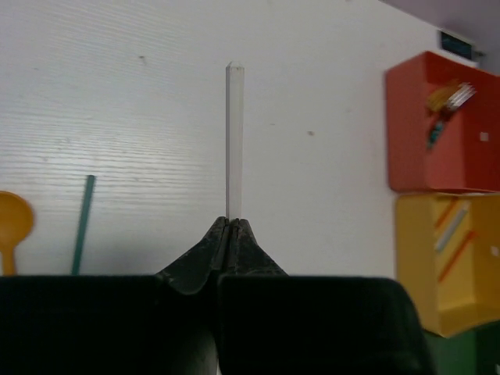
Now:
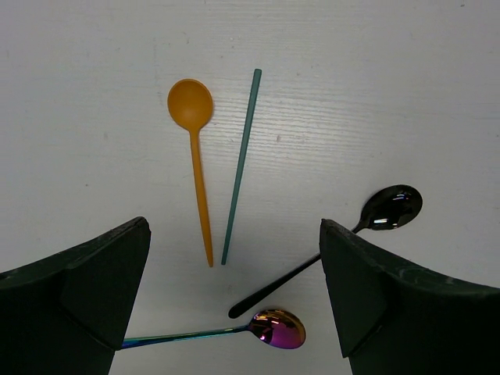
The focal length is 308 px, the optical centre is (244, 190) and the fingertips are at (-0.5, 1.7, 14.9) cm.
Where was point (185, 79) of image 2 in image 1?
out of view
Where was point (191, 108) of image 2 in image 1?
[2, 228]
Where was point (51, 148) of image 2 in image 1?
out of view
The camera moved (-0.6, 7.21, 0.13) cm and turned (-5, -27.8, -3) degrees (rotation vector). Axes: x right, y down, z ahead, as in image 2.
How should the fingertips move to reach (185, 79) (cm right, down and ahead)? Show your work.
In image 1: out of view, so can't triangulate
Estimated depth: about 27.5 cm
Right of the camera = (x - centre x) * depth / focal length = (185 - 244) * 27.5 / 308 = -5.3 cm
Down from the camera = (y - centre y) * depth / focal length = (79 - 190) * 27.5 / 308 = -9.9 cm
Offset = (right, down, depth) - fingertips = (-5.3, -9.9, 27.5) - (-0.5, 1.7, 14.9) = (-4.8, -11.6, 12.6) cm
Between the fingers? no
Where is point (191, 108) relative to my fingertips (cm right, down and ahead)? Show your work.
In image 1: (2, 228)
Lens distortion: small
Corrected for the turn = (2, 228) rotated by (5, 27.8, 3) degrees = (188, 189)
Parallax in y = 189 - 108 = 81 px
Pixels from centre = 189 - 190 = -1 px
Depth = (focal length * move down - pixels from centre * move ahead) / parallax = (308 * 7.21 - (-1) * 0.13) / 81 = (2220.68 - (-0.13)) / 81 = 2220.81 / 81 = 27.4 cm
Right of the camera = (x - centre x) * depth / focal length = (191 - 244) * 27.4 / 308 = -4.7 cm
Down from the camera = (y - centre y) * depth / focal length = (108 - 190) * 27.4 / 308 = -7.3 cm
Offset = (right, down, depth) - fingertips = (-4.7, -7.3, 27.4) - (-0.5, 1.7, 14.9) = (-4.2, -9.0, 12.5) cm
Between the fingers? no
